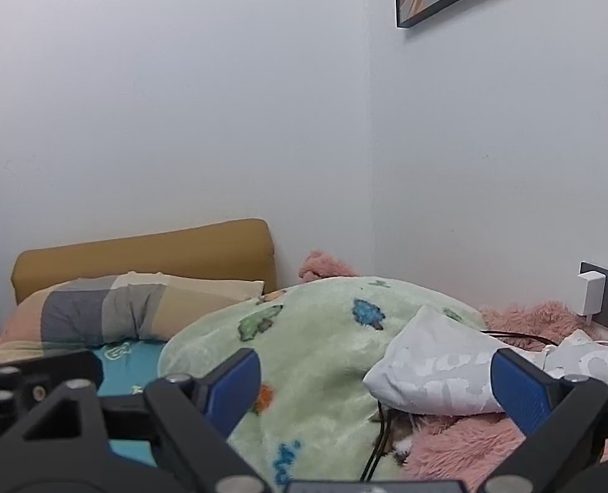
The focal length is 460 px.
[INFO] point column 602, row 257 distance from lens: 0.56 m.
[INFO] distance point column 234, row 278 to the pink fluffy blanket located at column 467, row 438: 1.00 m.
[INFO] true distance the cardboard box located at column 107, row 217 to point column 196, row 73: No cardboard box in view.
